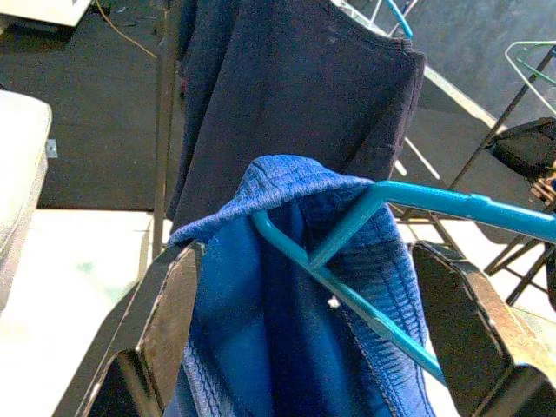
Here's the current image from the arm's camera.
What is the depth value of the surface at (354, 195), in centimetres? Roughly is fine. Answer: Around 11 cm.
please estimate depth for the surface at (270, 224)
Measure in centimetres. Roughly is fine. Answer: The depth is 15 cm.
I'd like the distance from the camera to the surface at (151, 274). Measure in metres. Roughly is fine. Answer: 0.08 m from the camera.
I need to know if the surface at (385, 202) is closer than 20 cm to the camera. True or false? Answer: True
